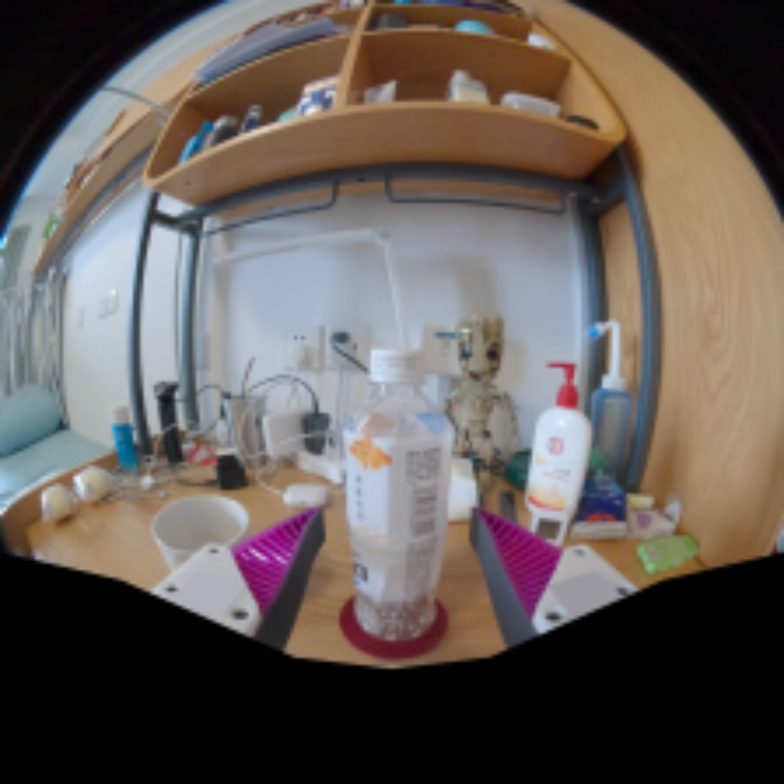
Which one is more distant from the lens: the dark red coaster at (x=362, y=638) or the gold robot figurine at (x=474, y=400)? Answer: gold robot figurine
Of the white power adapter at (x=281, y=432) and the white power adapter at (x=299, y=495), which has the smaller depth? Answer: white power adapter at (x=299, y=495)
